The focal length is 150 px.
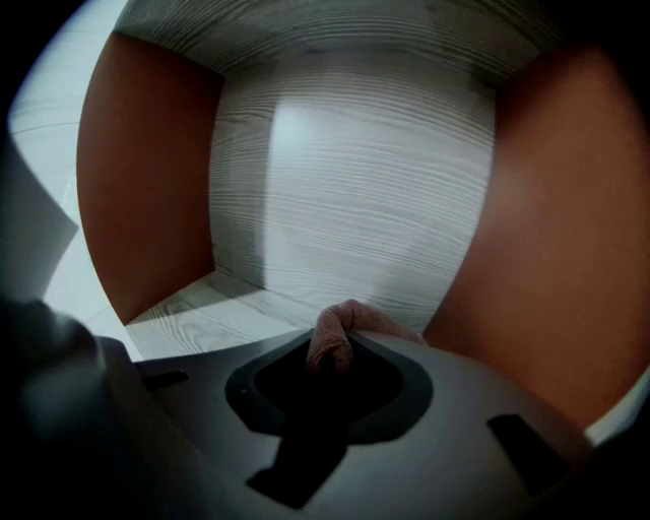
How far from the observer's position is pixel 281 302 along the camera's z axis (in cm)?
15.8

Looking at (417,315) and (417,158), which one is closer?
(417,158)

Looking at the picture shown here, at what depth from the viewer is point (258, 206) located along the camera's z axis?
0.135m

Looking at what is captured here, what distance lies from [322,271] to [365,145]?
110mm

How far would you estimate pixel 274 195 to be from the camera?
12.7 centimetres

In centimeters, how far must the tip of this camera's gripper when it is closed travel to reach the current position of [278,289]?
7.6

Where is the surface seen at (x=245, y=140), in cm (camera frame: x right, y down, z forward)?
(-7.8, -11.0, 11.4)

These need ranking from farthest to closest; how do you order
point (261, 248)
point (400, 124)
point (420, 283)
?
point (261, 248) > point (420, 283) > point (400, 124)

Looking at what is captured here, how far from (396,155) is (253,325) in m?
0.179

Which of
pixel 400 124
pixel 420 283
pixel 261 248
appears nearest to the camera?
pixel 400 124

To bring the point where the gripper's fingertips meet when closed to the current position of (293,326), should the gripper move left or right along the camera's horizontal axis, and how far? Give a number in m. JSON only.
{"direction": "left", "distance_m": 0.025}

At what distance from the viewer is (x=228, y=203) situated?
143 millimetres

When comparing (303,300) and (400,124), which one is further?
(303,300)

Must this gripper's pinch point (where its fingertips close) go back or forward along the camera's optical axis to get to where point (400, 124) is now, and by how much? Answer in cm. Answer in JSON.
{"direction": "back", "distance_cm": 2.4}

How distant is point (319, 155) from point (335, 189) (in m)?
0.030

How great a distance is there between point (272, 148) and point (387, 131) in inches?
3.67

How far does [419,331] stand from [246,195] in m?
0.223

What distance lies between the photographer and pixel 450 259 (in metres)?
0.106

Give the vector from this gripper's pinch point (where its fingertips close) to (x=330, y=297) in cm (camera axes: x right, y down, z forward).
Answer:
(1.0, -1.4, 4.2)

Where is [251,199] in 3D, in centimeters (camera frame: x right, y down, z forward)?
(-7.4, -5.6, 13.4)

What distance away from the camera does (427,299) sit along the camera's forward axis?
123 millimetres

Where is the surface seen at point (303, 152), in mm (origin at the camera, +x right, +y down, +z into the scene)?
(-20, -83, 108)

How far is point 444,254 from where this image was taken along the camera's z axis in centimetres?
10.6

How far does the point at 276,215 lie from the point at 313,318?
4.11 inches

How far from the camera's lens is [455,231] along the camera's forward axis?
98 millimetres

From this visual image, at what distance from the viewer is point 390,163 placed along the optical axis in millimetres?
95

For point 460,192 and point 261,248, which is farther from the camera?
point 261,248
